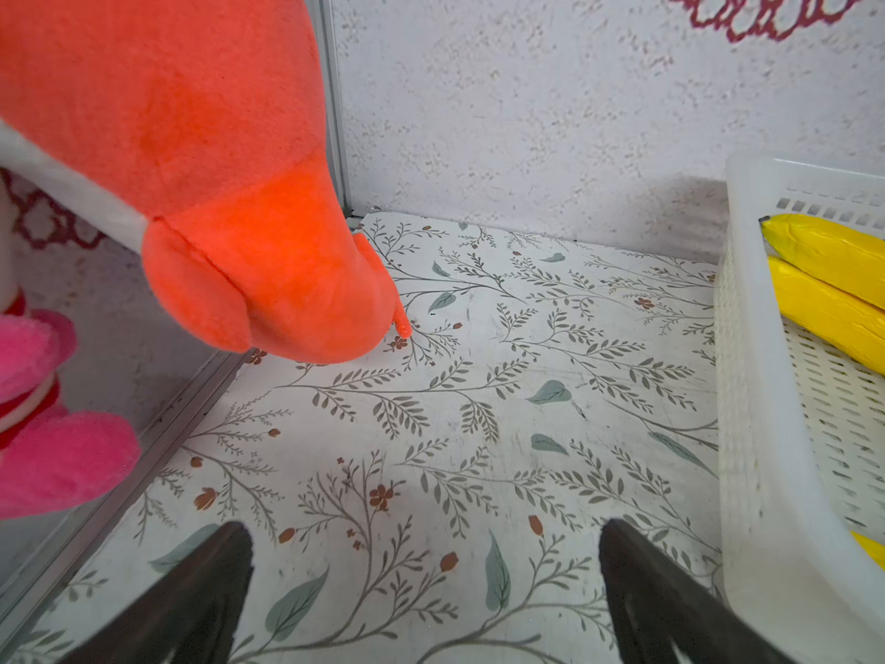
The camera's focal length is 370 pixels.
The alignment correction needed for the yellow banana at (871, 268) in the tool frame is 11.0 in right and 0.5 in up.
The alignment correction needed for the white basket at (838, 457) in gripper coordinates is 9.3 in right and 2.8 in down.
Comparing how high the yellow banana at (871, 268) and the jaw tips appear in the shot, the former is higher.
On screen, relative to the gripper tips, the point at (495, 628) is lower.
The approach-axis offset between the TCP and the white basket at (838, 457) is 3.9 in.
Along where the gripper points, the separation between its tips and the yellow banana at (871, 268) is 6.5 in.
